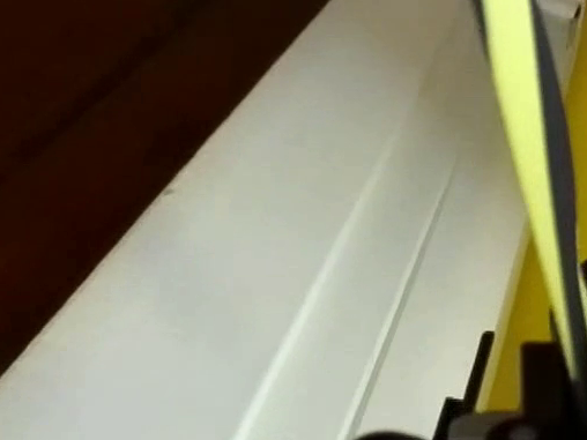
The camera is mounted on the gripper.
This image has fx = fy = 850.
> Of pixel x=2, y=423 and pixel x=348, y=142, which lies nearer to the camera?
That's pixel x=2, y=423.
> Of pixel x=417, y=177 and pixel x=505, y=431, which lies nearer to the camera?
That's pixel x=505, y=431.
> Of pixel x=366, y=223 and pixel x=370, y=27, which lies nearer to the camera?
That's pixel x=366, y=223.
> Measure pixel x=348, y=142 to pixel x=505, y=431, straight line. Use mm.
575 mm or so.
